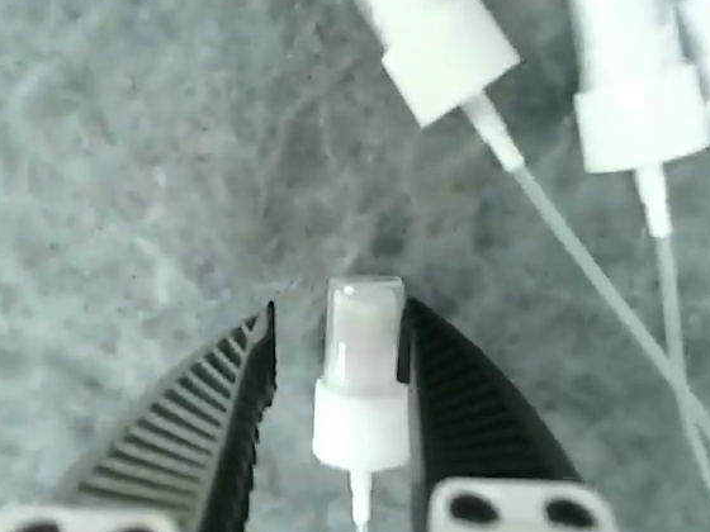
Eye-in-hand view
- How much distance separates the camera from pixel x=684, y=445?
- 14.3 cm.
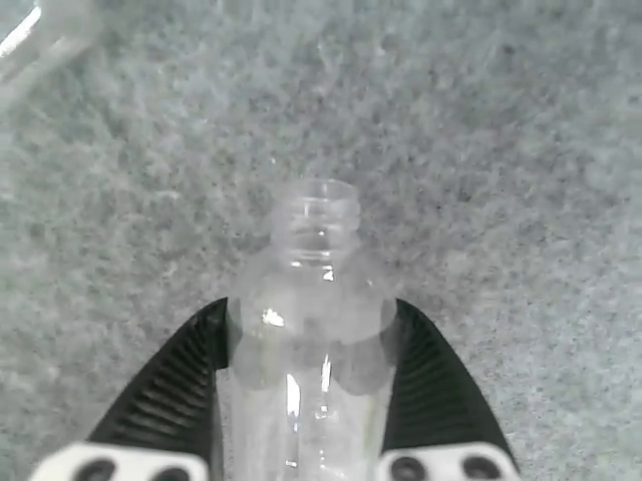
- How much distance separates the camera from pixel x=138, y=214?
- 12.8 cm.
